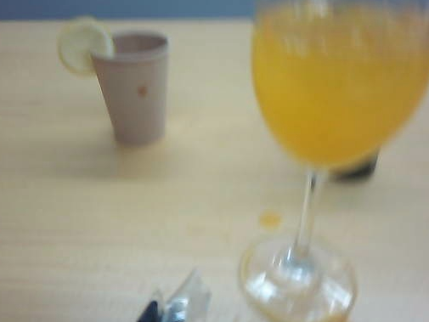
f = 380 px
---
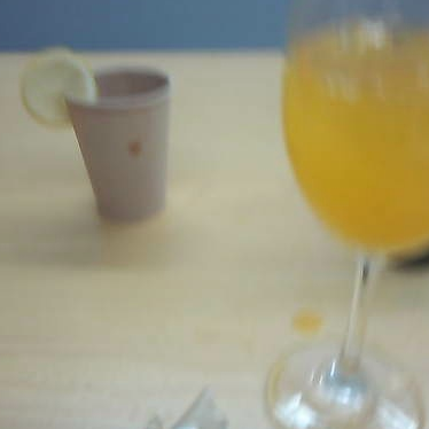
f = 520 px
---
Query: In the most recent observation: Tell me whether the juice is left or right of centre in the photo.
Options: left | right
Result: right
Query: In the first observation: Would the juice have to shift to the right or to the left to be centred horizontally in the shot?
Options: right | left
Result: left
